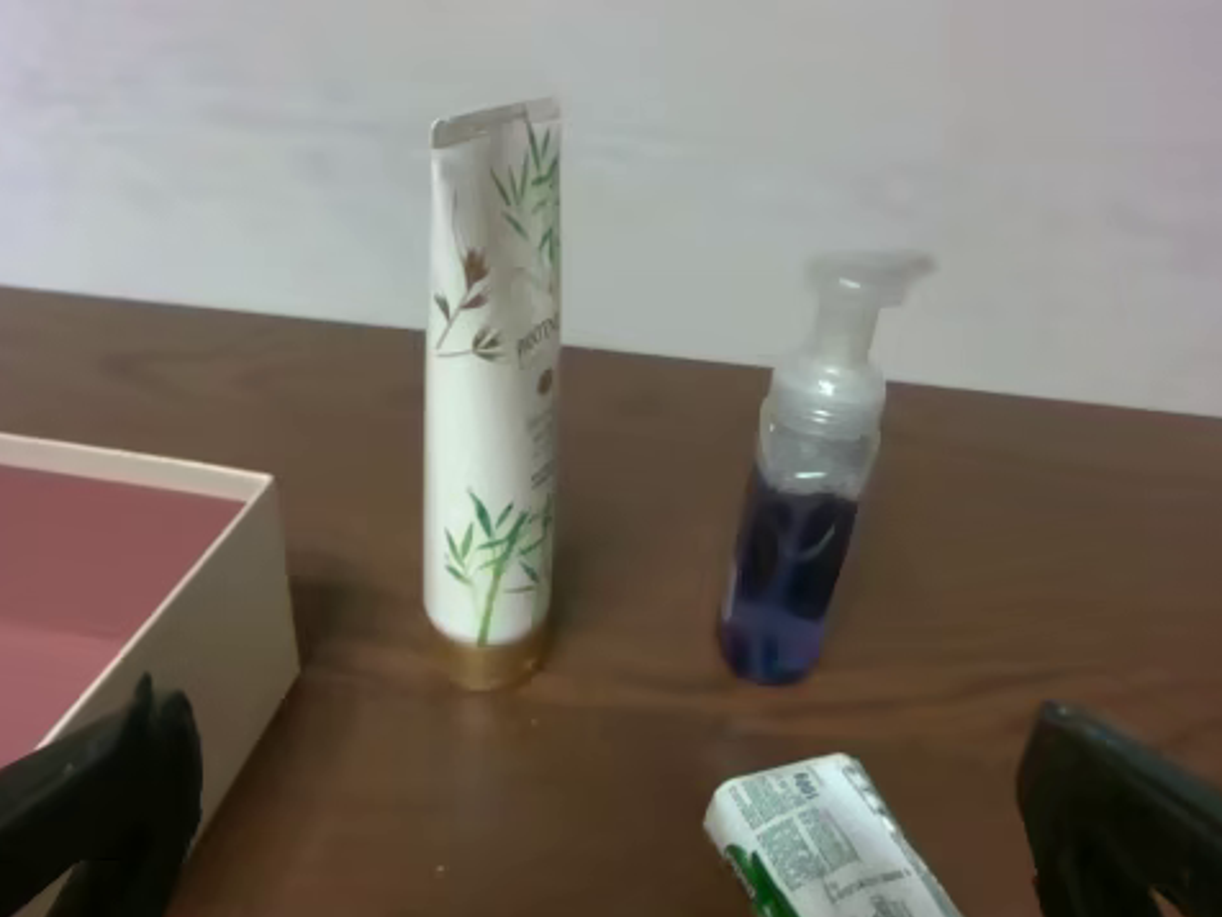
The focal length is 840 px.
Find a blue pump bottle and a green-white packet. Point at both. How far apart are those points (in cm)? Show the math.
Blue pump bottle: at (802, 489), depth ≈ 29.6 cm
Green-white packet: at (833, 846), depth ≈ 24.4 cm
Difference across the image ≈ 10.3 cm
Depth difference = 29.6 − 24.4 = 5.2 cm
Total distance = √(difference across the image² + depth difference²) = √(10.3² + 5.2²) = 11.5 cm
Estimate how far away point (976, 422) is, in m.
0.569
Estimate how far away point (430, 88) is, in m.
0.527
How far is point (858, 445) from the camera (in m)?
0.296
